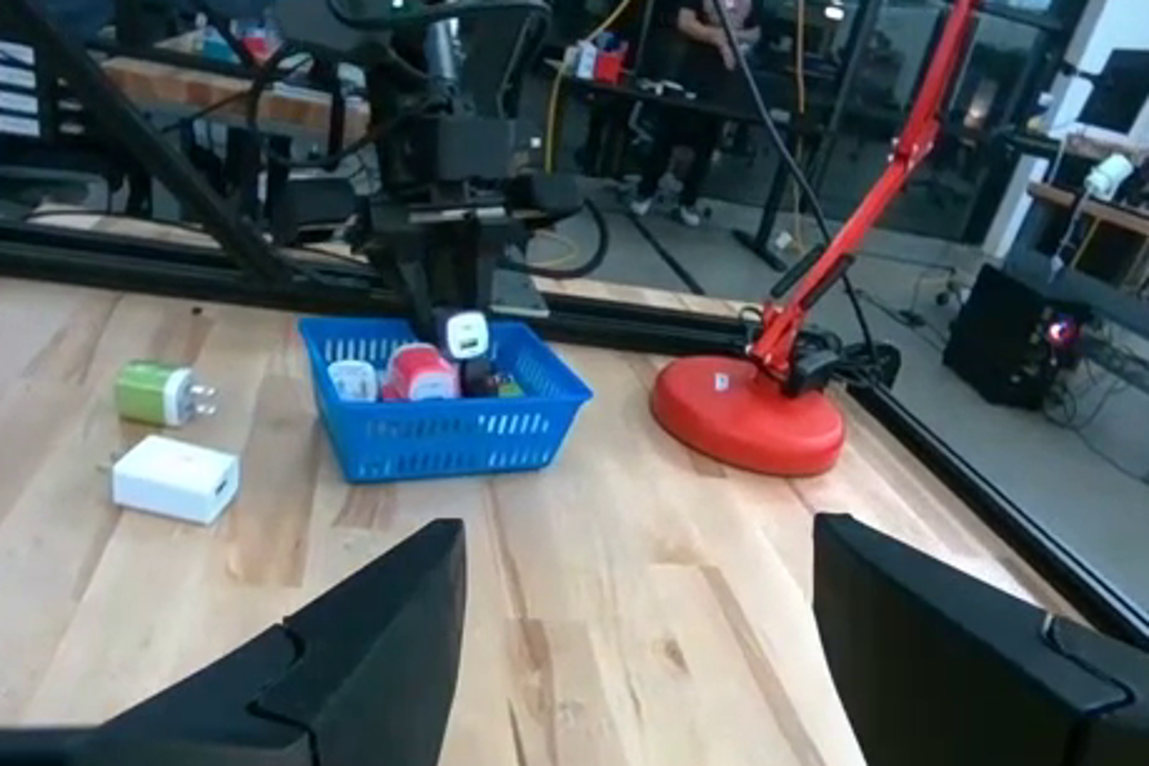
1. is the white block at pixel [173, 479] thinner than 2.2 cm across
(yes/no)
No.
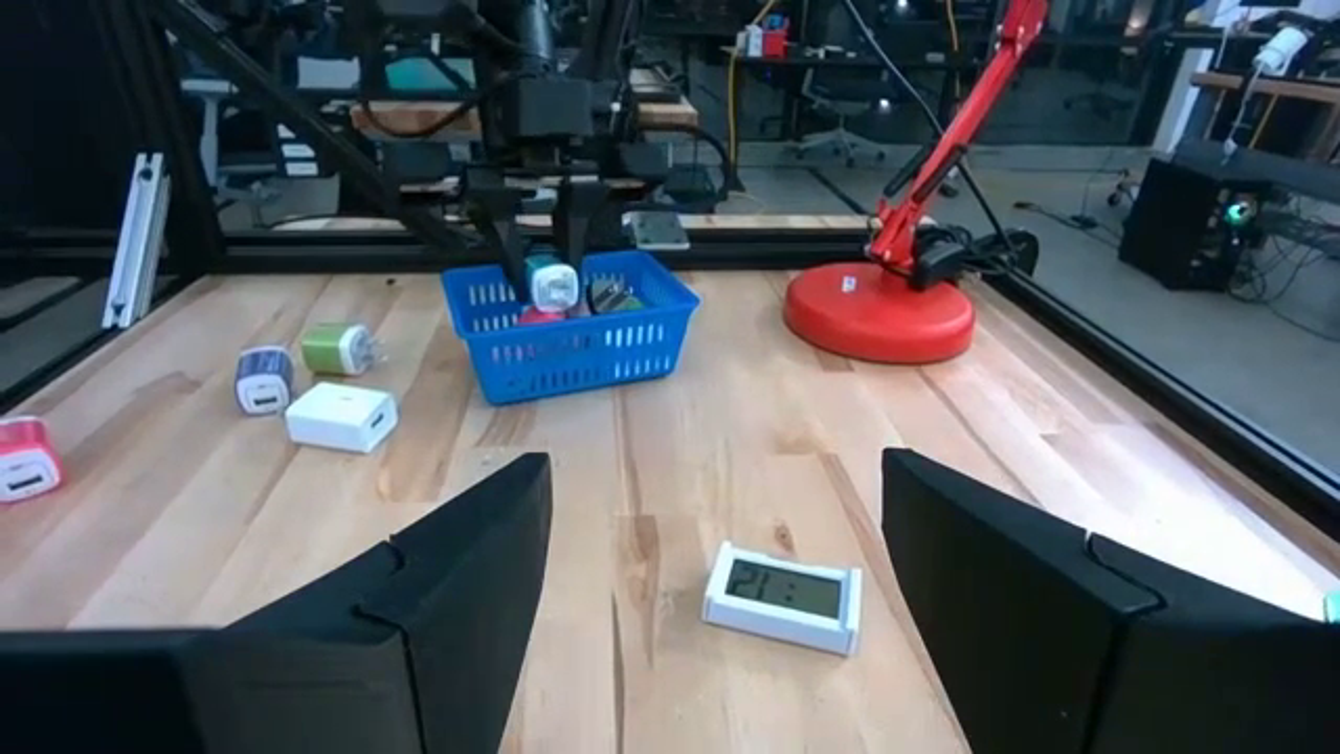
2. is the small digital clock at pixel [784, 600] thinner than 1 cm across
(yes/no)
No.
